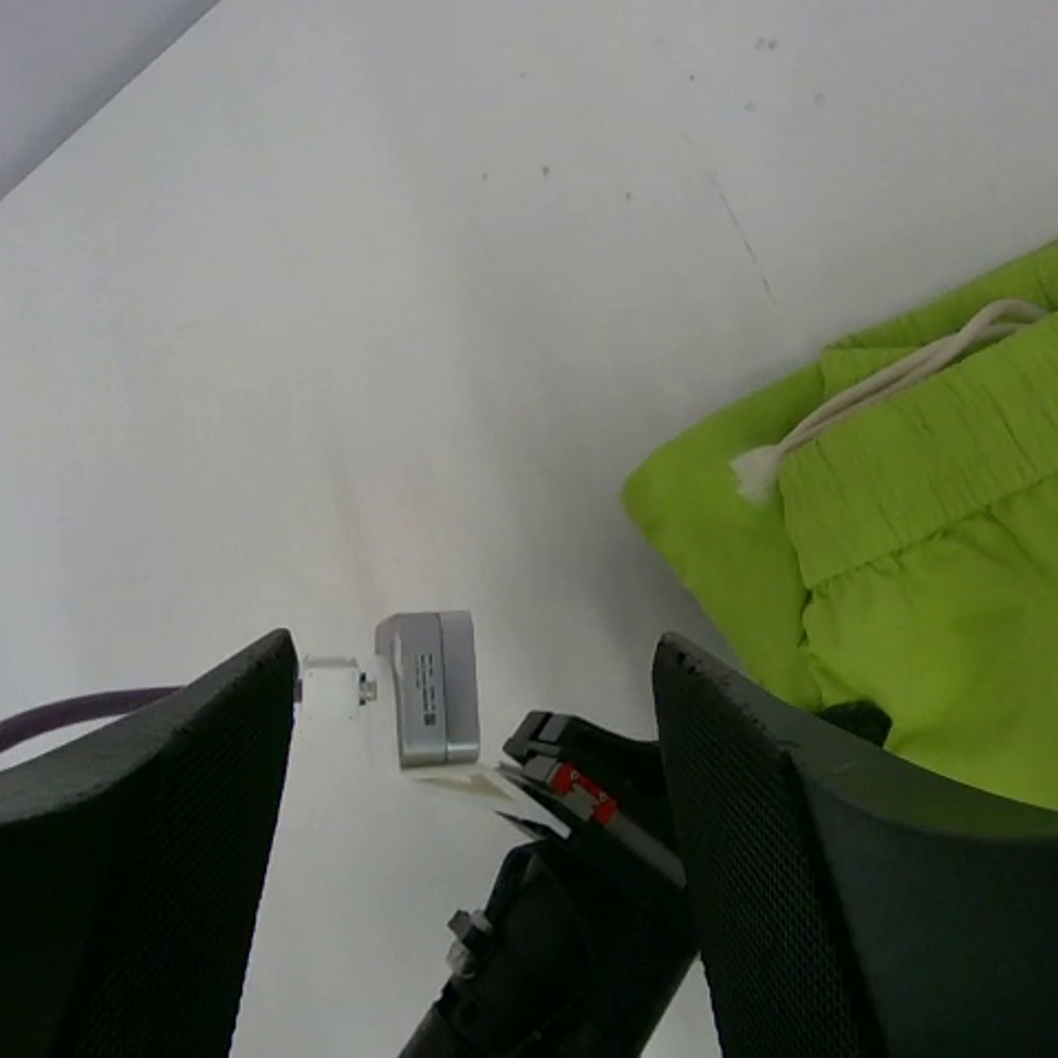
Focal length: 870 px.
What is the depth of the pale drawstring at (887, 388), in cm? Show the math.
Physical size ~ 12.0 cm
Edges: (739, 486), (1023, 300)
Apparent size = sqrt((1023 - 739)**2 + (486 - 300)**2) = 339 px
Depth = focal length * physical size / apparent size = 870 * 12.0 / 339 = 30.8 cm
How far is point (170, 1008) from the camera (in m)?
0.088
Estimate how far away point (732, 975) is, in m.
0.107
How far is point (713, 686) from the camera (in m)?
0.116
